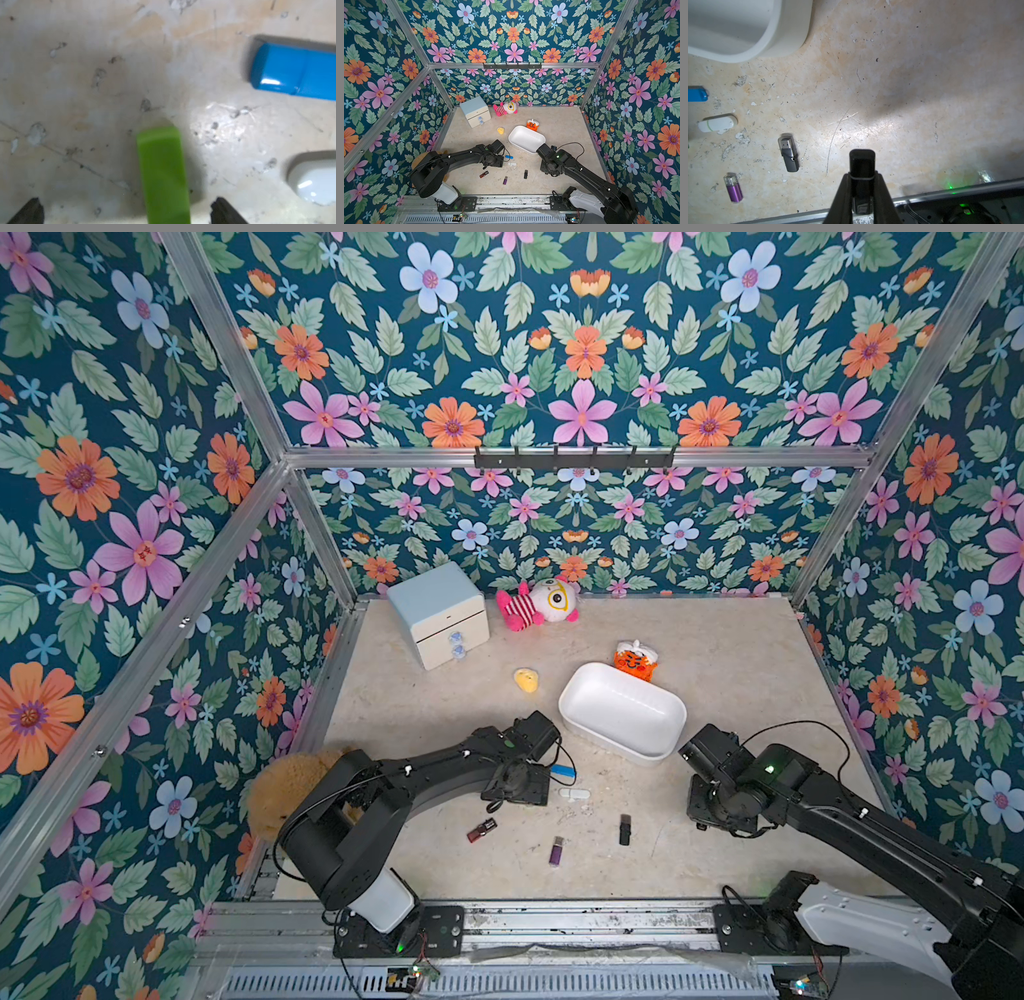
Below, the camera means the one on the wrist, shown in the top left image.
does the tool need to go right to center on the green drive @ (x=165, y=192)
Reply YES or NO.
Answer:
YES
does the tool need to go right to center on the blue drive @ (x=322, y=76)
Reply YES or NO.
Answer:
YES
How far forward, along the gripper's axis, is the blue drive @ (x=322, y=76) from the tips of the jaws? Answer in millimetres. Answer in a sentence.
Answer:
The fingertips would draw even with the blue drive @ (x=322, y=76) after a forward move of 12 mm.
